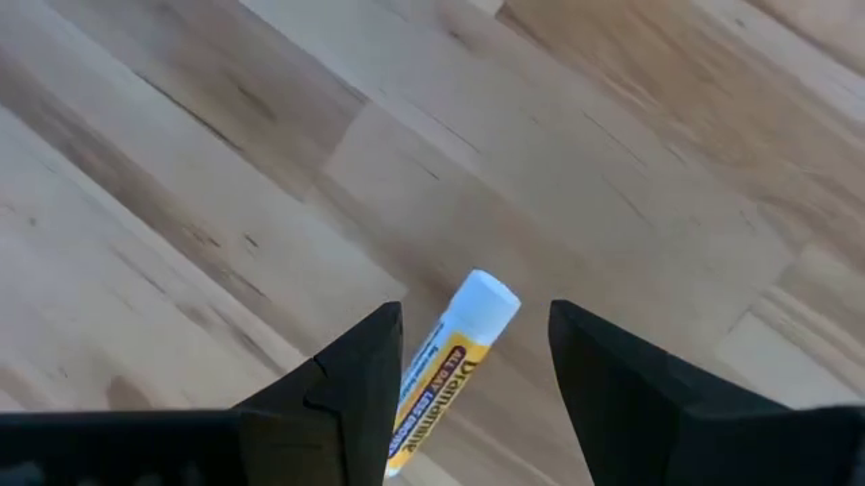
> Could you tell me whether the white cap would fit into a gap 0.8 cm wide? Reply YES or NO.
NO
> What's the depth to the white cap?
Approx. 13.5 cm
